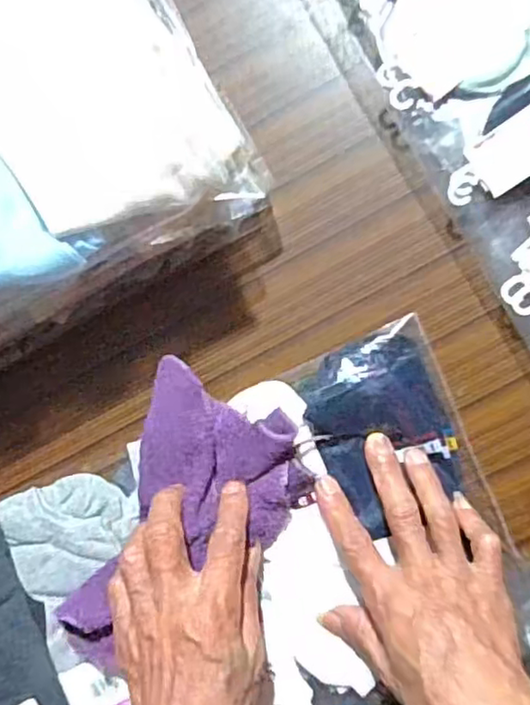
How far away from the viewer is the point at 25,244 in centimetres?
38.3

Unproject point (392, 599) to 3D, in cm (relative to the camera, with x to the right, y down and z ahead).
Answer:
(7.8, 14.8, 38.9)

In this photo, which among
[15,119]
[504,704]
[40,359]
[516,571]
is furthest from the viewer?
[40,359]

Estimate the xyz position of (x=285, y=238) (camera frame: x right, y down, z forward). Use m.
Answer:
(0.016, -0.085, 0.469)

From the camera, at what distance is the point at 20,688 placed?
483 millimetres

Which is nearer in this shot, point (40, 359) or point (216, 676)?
point (216, 676)

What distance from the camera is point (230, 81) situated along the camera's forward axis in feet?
1.501

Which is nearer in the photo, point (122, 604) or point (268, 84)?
point (122, 604)

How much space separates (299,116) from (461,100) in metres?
0.116

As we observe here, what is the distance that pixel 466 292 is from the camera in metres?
0.448

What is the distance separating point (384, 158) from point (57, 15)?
0.233m

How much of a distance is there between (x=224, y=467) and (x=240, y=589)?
8.0 cm

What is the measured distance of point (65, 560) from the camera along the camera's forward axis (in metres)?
0.471

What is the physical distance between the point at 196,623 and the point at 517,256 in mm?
309

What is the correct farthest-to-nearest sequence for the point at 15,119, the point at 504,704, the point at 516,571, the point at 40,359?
1. the point at 40,359
2. the point at 516,571
3. the point at 15,119
4. the point at 504,704

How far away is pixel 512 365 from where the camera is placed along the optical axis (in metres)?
0.446

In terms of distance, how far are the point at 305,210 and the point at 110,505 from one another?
0.258 m

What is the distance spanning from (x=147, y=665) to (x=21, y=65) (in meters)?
0.362

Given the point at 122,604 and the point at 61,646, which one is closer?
the point at 122,604

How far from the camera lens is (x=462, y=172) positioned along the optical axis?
1.375 feet

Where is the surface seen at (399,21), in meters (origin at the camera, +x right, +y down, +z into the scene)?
(0.093, -0.227, 0.421)

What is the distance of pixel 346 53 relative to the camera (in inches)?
17.89

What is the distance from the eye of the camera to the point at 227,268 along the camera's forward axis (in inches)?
18.59
